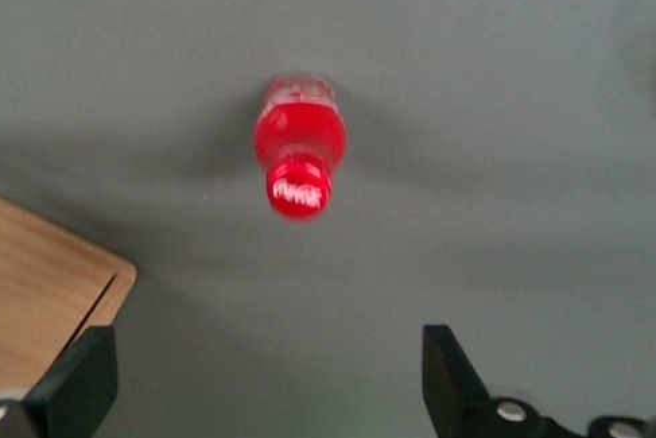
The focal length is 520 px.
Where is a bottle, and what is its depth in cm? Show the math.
Position in the image: (299, 135)
Edges: (255, 146), (345, 146)
Apparent span = 345 - 255 = 90 px
Physical span ≈ 4.9 cm
Depth = focal length × physical span / apparent span = 520 × 4.9 / 90 = 28.3 cm
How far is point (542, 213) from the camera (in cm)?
42.3
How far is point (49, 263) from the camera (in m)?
0.375
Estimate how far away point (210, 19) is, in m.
0.374
